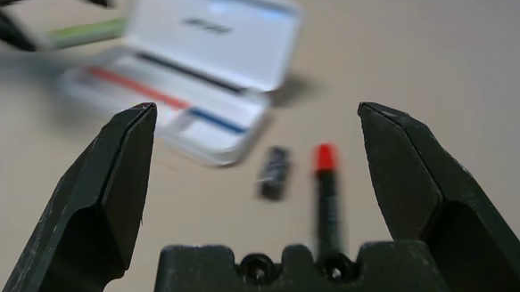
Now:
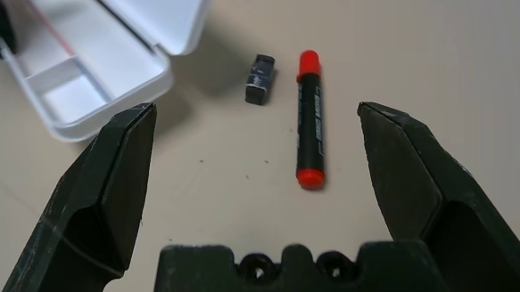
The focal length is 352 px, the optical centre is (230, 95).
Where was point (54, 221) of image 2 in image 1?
on the gripper
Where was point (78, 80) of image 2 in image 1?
hidden
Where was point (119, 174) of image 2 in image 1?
on the gripper
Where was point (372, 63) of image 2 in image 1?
hidden
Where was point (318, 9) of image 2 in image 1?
[332, 99]
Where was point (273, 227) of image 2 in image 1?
out of view
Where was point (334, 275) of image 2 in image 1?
on the gripper
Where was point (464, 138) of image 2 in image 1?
hidden
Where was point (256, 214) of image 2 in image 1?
out of view
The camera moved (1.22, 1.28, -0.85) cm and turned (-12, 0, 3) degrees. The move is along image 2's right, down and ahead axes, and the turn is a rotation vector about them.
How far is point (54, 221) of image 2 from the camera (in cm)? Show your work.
In image 1: it moves with the camera, so can't triangulate
Estimated depth ≈ 7.0 cm
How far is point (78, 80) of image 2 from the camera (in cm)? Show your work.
In image 1: hidden, so can't triangulate
Estimated depth ≈ 26.6 cm
